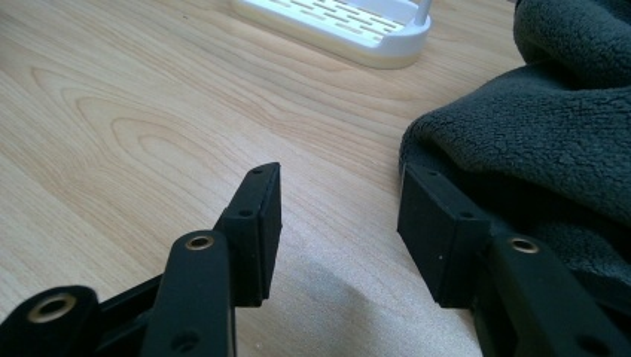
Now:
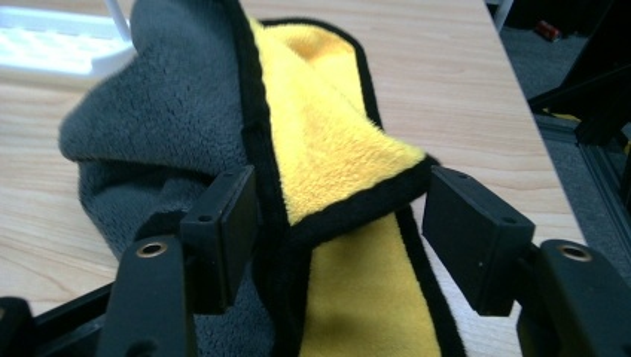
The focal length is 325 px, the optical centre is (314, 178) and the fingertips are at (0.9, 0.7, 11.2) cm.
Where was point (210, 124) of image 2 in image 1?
out of view
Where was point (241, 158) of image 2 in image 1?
out of view
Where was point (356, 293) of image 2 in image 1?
out of view
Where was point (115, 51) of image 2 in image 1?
[410, 32]
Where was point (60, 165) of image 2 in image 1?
[354, 143]
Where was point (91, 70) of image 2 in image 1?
[377, 45]
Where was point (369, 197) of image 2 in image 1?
out of view
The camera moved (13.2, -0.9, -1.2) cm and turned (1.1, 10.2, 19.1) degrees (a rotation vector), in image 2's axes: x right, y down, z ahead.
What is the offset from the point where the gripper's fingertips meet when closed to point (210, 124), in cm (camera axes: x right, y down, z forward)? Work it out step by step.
In image 1: out of view, so can't triangulate
Depth ≈ 12.3 cm
Right of the camera = (x − centre x) × depth ÷ focal length = (210 − 314) × 12.3 ÷ 325 = -3.9 cm
Down from the camera = (y − centre y) × depth ÷ focal length = (124 − 178) × 12.3 ÷ 325 = -2.0 cm
From the fingertips = (right, down, depth) − fingertips = (-3.9, -2.0, 12.3) − (0.9, 0.7, 11.2) = (-4.8, -2.7, 1.1) cm
Would the fingertips close on that exact spot? no
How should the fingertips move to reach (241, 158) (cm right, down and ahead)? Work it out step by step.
In image 1: out of view, so can't triangulate
Depth ≈ 11.8 cm
Right of the camera = (x − centre x) × depth ÷ focal length = (241 − 314) × 11.8 ÷ 325 = -2.7 cm
Down from the camera = (y − centre y) × depth ÷ focal length = (158 − 178) × 11.8 ÷ 325 = -0.7 cm
From the fingertips = (right, down, depth) − fingertips = (-2.7, -0.7, 11.8) − (0.9, 0.7, 11.2) = (-3.6, -1.4, 0.6) cm
Would the fingertips close on that exact spot? maybe
